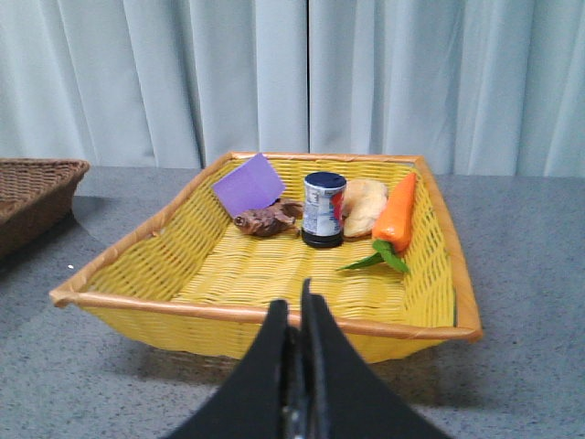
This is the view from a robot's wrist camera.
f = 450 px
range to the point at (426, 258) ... 41.5 centimeters
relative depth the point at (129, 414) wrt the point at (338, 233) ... -19.5 centimeters
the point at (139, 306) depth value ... 30.1 centimeters
